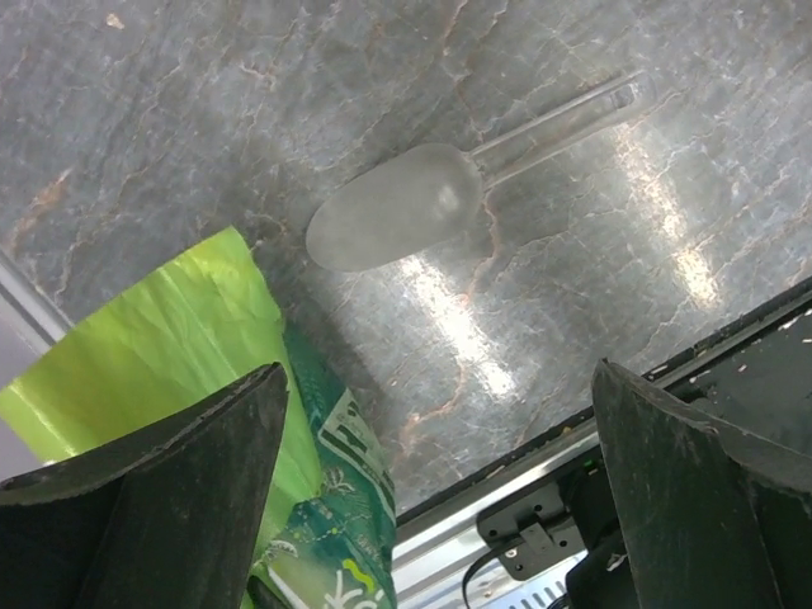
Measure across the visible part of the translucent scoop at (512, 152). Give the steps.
True size ~ 24.2 cm
Opposite edges: (309, 254), (651, 83)
Size in pixels = sqrt((651 - 309)**2 + (254 - 83)**2) = 382 px
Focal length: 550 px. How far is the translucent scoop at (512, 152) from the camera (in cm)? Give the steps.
Depth = focal length * true size / size in pixels = 550 * 24.2 / 382 = 34.8 cm
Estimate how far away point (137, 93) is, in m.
0.326
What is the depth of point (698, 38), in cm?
33.3
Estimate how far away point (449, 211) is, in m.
0.357
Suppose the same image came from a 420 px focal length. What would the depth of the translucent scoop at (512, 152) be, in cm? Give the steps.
Depth = focal length * true size / size in pixels = 420 * 24.2 / 382 = 26.6 cm
